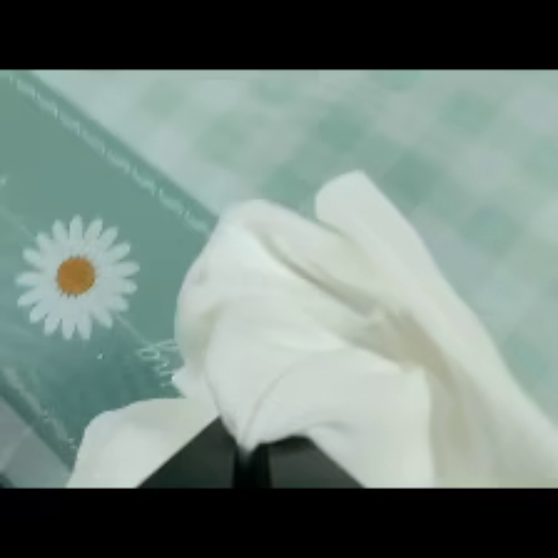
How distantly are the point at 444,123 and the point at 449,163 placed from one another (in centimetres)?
3.7

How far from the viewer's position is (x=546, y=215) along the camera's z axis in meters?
0.459

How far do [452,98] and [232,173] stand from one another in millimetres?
202

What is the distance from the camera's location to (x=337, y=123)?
517mm

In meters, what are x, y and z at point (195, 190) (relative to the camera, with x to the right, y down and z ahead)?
(-0.044, -0.112, 0.533)

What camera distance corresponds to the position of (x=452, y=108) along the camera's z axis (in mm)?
495

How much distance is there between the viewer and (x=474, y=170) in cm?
48.2

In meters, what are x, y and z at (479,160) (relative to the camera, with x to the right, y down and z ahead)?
(0.200, -0.126, 0.483)

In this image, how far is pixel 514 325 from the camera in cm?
44.9

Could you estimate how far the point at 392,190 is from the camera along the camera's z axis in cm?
49.2

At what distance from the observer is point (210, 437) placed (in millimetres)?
163

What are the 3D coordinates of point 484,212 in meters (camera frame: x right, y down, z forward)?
(0.200, -0.080, 0.473)

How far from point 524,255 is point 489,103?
0.137 meters

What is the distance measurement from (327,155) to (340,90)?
0.211 feet

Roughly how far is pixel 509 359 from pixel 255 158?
278 millimetres

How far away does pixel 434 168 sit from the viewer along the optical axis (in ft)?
1.603

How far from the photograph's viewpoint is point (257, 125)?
53.6 cm

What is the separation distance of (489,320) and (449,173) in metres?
0.130
